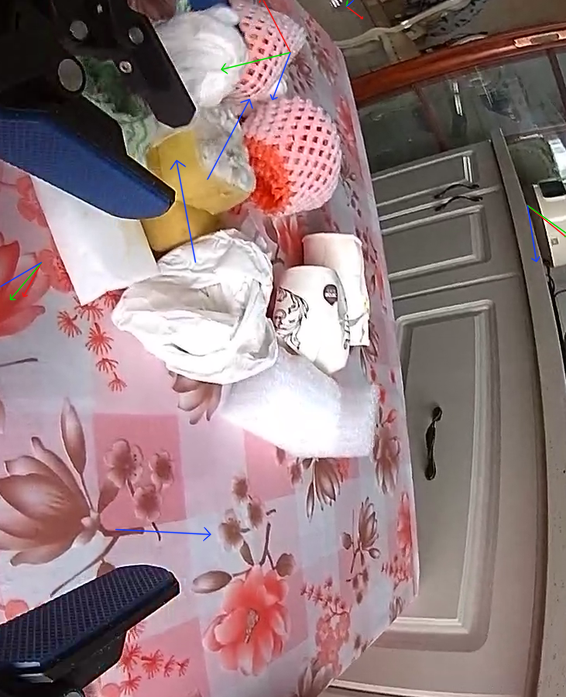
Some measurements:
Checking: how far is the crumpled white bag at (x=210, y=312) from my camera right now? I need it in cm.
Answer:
~21.7 cm
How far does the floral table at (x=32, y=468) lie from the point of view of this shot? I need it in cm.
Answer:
~17.6 cm
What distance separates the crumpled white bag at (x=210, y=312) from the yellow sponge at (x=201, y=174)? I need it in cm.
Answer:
~6.8 cm
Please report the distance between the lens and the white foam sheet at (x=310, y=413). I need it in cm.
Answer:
~30.3 cm
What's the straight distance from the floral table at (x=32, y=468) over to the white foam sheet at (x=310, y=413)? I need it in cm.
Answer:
~17.7 cm
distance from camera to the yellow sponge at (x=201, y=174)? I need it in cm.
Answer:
~21.9 cm
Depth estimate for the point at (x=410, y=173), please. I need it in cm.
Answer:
~139.9 cm
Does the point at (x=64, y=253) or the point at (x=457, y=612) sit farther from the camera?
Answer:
the point at (x=457, y=612)
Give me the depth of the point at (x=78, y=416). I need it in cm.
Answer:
~20.2 cm
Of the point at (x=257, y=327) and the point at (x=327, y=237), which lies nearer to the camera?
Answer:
the point at (x=257, y=327)
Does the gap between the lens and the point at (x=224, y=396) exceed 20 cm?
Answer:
yes
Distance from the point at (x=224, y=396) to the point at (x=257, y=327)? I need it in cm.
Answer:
~7.5 cm
